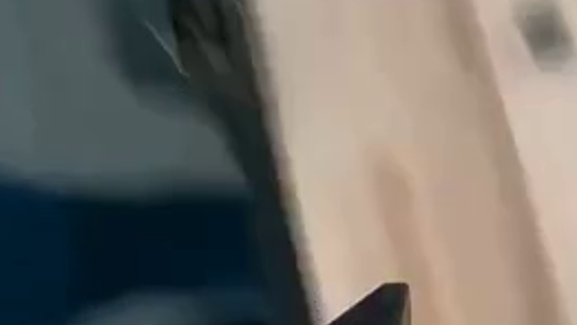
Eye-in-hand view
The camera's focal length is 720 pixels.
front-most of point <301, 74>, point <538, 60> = point <538, 60>
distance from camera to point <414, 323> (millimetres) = 251
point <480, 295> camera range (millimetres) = 237
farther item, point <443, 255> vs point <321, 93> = point <321, 93>
